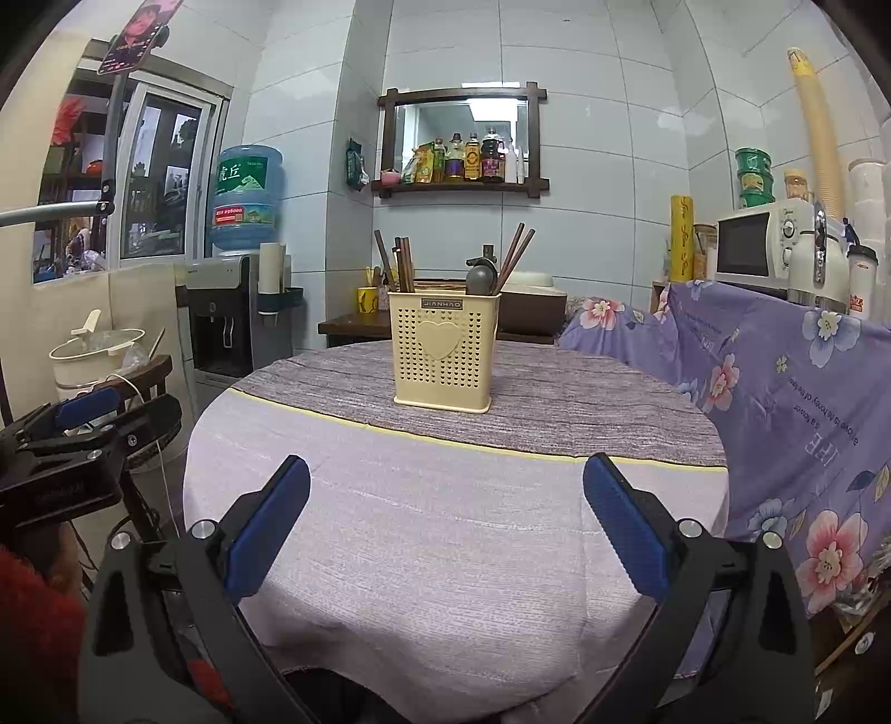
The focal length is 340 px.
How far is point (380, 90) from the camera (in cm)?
127.6
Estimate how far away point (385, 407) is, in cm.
46.0
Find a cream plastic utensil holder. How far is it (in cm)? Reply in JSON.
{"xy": [444, 335], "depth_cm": 43.1}
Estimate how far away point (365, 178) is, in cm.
119.6
